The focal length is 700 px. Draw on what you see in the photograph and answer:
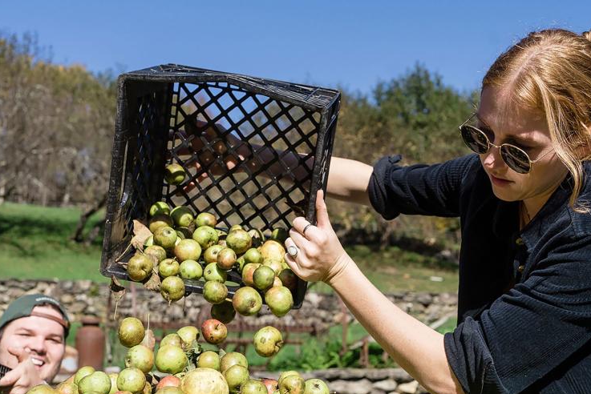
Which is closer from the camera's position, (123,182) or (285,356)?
(123,182)

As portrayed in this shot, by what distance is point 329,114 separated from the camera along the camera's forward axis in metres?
2.38

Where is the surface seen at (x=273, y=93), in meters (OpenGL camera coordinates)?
(-0.07, 0.34, -2.30)

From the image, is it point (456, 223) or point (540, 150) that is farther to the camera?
point (456, 223)

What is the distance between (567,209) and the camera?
6.79 ft

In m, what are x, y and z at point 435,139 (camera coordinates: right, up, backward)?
(5.89, 2.42, -29.37)

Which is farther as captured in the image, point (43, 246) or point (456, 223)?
point (456, 223)

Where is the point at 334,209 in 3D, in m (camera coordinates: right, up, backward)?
(1.43, -0.45, -25.39)

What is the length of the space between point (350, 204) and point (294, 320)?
469 inches

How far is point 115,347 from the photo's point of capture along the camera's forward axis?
13022mm

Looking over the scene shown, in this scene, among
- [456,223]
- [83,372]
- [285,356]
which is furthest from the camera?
[456,223]

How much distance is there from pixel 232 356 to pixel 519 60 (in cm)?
135

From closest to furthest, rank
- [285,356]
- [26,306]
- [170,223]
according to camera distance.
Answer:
1. [170,223]
2. [26,306]
3. [285,356]

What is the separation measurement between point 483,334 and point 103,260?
135 centimetres

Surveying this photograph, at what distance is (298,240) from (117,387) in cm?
76

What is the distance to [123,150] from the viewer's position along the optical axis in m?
2.45

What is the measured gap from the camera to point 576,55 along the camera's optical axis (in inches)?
82.8

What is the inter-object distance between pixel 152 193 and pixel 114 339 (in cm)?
1037

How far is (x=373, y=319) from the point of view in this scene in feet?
7.15

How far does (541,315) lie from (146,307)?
15270 mm

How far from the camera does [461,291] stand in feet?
8.67

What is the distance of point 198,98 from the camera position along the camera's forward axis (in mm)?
2970

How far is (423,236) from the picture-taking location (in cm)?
2963
